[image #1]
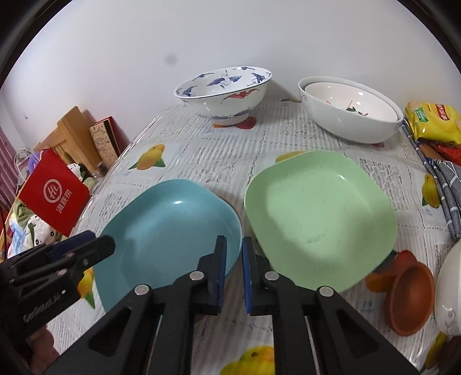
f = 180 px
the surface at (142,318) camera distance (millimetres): 47
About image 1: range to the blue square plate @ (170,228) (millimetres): 169
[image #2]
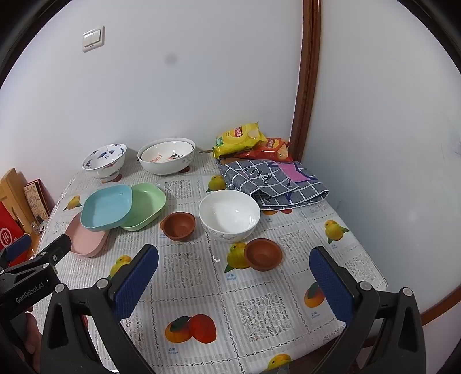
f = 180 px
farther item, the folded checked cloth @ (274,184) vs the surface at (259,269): folded checked cloth @ (274,184)
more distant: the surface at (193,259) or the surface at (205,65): surface at (205,65)
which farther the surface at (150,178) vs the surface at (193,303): surface at (150,178)
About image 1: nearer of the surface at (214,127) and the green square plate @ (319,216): green square plate @ (319,216)
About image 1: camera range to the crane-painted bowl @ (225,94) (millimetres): 222
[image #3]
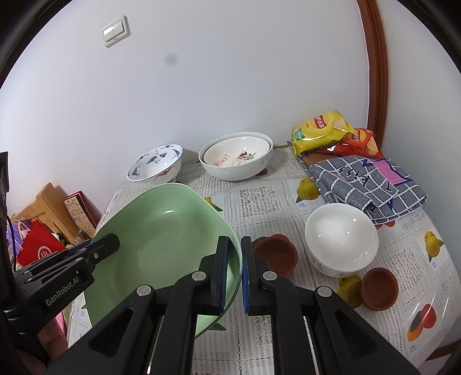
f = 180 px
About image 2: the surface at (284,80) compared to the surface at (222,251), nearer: surface at (222,251)
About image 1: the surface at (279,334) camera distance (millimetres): 44
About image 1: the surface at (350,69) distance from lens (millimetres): 247
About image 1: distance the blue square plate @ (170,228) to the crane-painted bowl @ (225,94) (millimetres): 191
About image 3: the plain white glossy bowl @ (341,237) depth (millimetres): 260
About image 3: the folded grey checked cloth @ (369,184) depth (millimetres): 315
